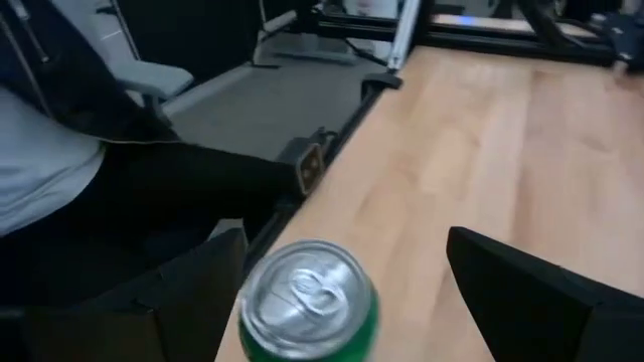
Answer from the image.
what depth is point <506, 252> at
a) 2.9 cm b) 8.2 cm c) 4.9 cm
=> b
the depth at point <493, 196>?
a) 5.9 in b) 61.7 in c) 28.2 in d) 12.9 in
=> d
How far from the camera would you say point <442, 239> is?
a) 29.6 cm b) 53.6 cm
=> a
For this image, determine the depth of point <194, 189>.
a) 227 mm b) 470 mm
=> b
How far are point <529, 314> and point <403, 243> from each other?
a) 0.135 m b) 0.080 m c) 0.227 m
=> c
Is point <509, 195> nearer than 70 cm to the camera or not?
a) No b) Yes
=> b
